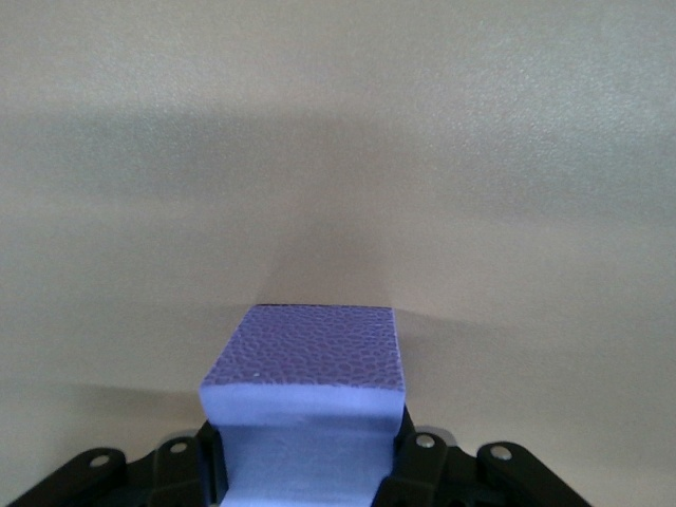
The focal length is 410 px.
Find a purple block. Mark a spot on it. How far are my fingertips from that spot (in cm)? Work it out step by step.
Where the fingertips would meet: pixel (313, 403), depth ≈ 16.4 cm
Purple block: pixel (301, 393), depth ≈ 10.9 cm
Ahead = object depth - fingertip depth = 10.9 - 16.4 = -5.5 cm
Right of the fingertips ≈ 0.0 cm
Down from the fingertips ≈ -2.3 cm
Total distance = √(ahead² + right² + down²) = √((-5.5)² + 0.0² + (-2.3)²) = 6.0 cm
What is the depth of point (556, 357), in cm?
17.1
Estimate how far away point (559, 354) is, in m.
0.170
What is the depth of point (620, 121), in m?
0.144
